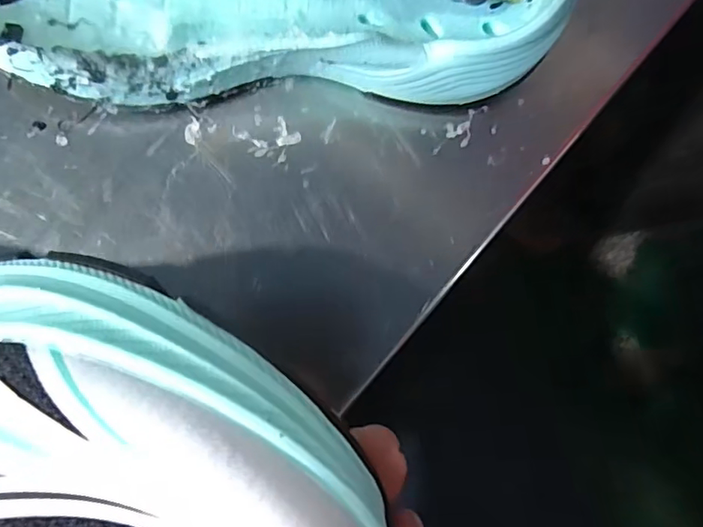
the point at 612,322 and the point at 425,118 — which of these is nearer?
the point at 425,118

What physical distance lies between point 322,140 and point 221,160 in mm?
40

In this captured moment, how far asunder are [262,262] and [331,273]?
1.04 inches

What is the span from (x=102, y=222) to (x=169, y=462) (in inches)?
5.06

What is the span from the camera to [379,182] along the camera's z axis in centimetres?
21.2

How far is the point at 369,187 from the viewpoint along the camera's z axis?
0.211 meters

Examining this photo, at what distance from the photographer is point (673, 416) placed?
1.102 metres

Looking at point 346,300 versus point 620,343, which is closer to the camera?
point 346,300

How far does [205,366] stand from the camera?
0.324 feet

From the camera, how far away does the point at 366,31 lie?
197mm

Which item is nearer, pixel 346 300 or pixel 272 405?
pixel 272 405

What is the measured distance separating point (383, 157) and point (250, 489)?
5.82 inches

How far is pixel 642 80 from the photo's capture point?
1.026m

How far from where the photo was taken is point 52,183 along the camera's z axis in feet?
0.623

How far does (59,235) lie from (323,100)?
0.113 m

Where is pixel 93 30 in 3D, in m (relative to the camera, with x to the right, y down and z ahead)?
(-0.094, -0.084, 0.183)

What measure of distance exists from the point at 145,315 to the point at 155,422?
2.1 cm

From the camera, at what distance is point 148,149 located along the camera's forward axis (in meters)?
0.199

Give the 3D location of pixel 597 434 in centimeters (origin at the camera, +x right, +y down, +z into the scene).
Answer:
(48.7, 34.2, 116.9)

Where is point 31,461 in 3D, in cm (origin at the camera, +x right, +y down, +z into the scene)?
(-5.5, 3.4, 8.8)

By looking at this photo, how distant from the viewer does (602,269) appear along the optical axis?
1.140m

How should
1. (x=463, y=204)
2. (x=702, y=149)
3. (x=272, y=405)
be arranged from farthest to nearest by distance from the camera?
(x=702, y=149)
(x=463, y=204)
(x=272, y=405)

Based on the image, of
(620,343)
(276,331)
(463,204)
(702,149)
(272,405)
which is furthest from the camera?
(620,343)
